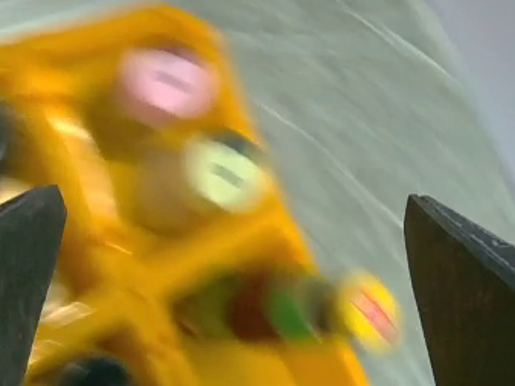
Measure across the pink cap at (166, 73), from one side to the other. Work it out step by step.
Actual span ≈ 4.3 cm
Edge pixels: (165, 47), (170, 119)
Span in pixels = √((170 − 165)² + (119 − 47)²) = 72 px
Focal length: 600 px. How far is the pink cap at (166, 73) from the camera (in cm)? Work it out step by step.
Depth = focal length × actual span / span in pixels = 600 × 4.3 / 72 = 35.8 cm
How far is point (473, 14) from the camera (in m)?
0.61
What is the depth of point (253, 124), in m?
0.51
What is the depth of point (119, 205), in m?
0.39
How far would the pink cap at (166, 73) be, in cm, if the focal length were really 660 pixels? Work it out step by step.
Depth = focal length × actual span / span in pixels = 660 × 4.3 / 72 = 39.4 cm
